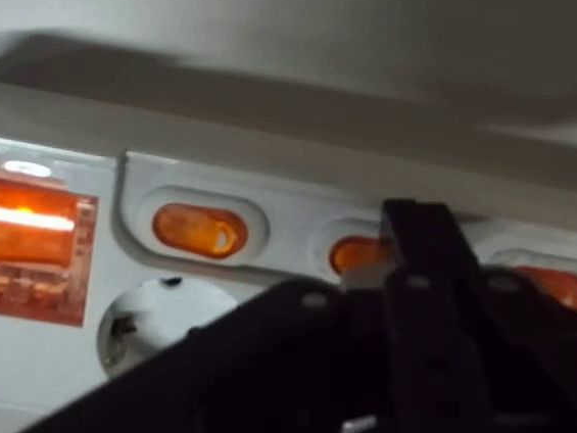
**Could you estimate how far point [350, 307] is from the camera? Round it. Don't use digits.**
Thirteen centimetres.

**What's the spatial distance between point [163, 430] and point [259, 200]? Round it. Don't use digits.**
Nine centimetres.

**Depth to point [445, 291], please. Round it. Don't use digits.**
Thirteen centimetres.

